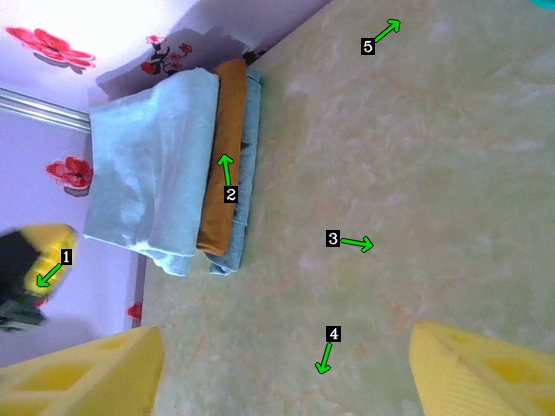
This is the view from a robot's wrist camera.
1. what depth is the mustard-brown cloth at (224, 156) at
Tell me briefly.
43.9 centimetres, roughly.
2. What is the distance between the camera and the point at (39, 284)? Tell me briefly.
Roughly 30.1 centimetres from the viewpoint.
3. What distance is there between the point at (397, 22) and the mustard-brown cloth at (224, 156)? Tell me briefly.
About 24.6 centimetres.
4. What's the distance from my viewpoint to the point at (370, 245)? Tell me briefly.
I'd say 30.7 centimetres.
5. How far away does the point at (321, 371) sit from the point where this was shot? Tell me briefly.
Looks like 32.5 centimetres.
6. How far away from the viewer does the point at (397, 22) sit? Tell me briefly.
Somewhere near 32.2 centimetres.
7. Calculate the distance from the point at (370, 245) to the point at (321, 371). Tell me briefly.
~13.2 centimetres
